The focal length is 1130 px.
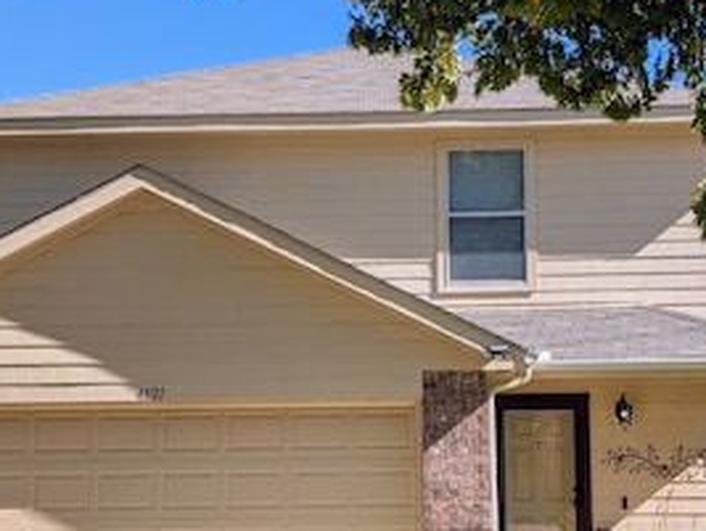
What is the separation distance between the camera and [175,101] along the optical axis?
49.7 ft

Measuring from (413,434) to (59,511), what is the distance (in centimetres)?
376

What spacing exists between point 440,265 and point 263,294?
3356mm

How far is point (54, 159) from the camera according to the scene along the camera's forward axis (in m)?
14.8

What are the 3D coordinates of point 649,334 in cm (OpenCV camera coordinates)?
(341, 79, 1289)

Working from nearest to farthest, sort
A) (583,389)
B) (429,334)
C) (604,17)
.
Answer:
1. (604,17)
2. (429,334)
3. (583,389)

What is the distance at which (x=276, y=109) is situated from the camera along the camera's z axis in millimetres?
14537

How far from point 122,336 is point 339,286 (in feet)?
7.44

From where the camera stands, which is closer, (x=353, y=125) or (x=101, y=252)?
(x=101, y=252)

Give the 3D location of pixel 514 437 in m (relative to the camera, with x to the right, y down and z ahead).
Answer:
(1.98, 2.11, 13.66)

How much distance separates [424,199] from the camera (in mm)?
14314

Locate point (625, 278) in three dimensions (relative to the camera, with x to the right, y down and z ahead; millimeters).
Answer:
(3396, 172, 14044)

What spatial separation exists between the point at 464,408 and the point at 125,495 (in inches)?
143

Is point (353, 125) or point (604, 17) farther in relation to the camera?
point (353, 125)

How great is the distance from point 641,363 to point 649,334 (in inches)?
37.6

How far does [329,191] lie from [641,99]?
616 cm

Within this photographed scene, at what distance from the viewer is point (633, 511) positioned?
13.3 m

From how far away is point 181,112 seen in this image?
1463 cm

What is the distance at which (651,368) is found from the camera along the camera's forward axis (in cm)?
1202

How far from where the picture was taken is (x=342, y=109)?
1435 centimetres

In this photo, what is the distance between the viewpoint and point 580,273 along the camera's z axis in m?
14.1

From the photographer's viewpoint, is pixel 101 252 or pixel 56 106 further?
pixel 56 106

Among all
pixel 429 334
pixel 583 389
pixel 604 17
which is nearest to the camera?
pixel 604 17
